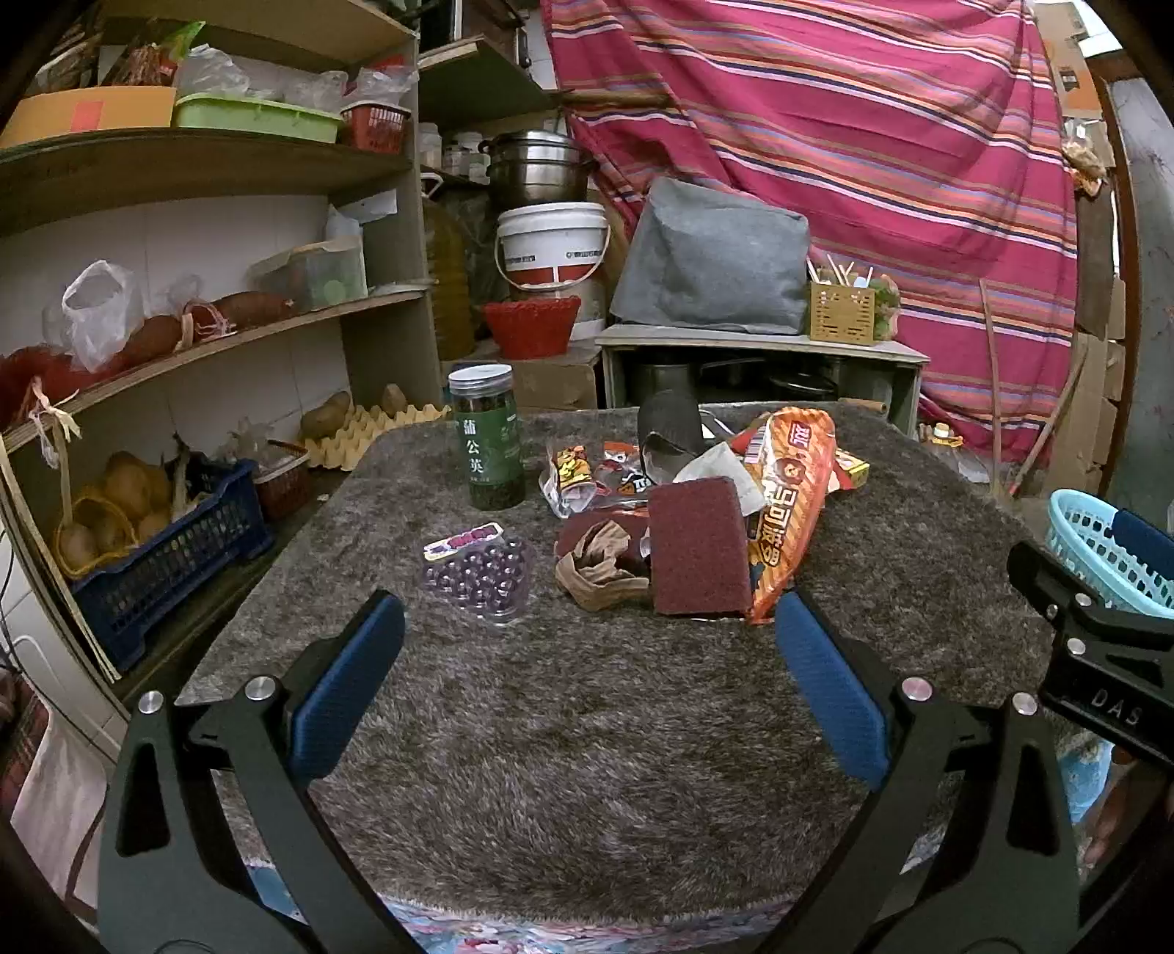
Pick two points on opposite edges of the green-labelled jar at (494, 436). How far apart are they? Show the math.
Actual span ≈ 5.4 cm
Edges: (461, 440), (520, 433)
Span in pixels = √((520 − 461)² + (440 − 433)²) = 59 px
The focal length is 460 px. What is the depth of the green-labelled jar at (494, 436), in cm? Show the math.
Distance from the camera = focal length × actual span ÷ span in pixels = 460 × 5.4 ÷ 59 = 42.1 cm
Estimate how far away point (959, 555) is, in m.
0.273
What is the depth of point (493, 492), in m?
0.413
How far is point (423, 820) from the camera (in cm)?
15.1
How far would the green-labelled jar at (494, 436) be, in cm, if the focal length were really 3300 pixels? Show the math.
Distance from the camera = focal length × actual span ÷ span in pixels = 3300 × 5.4 ÷ 59 = 302.0 cm
